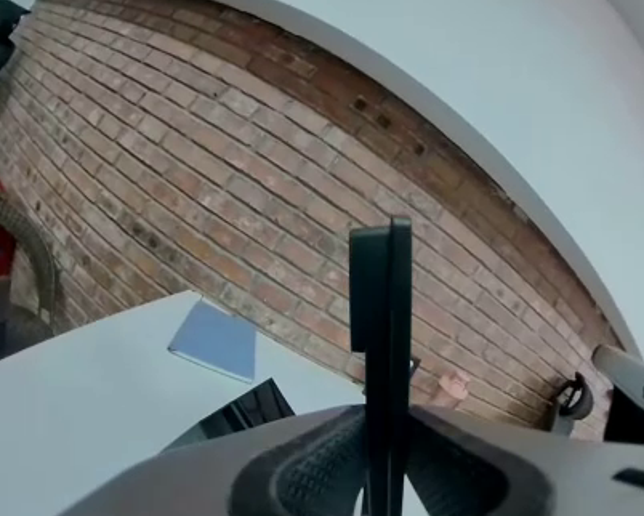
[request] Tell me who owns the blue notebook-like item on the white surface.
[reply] Can't tell from the photo.
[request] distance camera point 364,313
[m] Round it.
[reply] 0.09
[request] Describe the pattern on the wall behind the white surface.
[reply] Rows of reddish-brown bricks
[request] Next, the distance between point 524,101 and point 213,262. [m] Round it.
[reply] 0.87
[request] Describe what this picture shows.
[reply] A wide-angle view shows a dark gripper over a white surface with a blue, flat rectangular item and a dark glossy object on it, in front of a brick wall.
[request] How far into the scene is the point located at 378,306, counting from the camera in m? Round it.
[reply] 0.09
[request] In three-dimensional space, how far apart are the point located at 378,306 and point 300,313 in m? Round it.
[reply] 0.52
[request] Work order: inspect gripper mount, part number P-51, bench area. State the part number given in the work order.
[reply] The part number is P-51.
